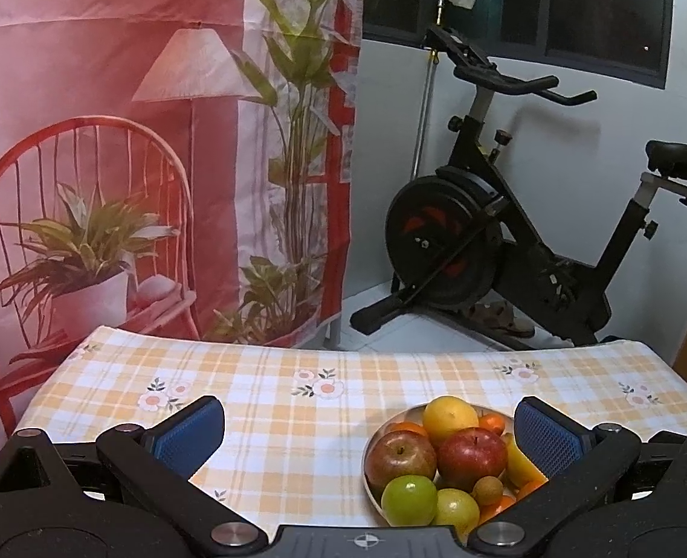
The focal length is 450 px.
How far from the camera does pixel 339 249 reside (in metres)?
1.184

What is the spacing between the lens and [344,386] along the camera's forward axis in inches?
21.60

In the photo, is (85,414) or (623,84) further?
(623,84)

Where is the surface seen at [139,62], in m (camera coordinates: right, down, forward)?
(-0.308, -0.325, 0.573)

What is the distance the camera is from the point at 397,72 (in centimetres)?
156.2

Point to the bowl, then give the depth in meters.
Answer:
[442, 469], 0.377 meters

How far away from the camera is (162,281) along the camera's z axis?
2.471 feet

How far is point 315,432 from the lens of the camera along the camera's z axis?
47.1 cm

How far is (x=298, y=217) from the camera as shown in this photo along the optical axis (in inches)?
40.33

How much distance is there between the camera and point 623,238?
1074mm

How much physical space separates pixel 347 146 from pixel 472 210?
0.507 metres

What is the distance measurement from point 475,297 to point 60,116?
133.2cm

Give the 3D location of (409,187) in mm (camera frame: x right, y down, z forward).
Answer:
(231, -325, 1570)

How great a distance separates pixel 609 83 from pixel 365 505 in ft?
4.787

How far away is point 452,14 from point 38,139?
169.9cm

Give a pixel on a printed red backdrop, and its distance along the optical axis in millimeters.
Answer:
(73, 125), 522 millimeters

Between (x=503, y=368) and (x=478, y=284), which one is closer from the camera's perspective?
(x=503, y=368)

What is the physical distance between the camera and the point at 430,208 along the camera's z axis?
4.975 ft

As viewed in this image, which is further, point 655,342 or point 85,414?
point 655,342

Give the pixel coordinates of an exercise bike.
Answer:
[527,248]
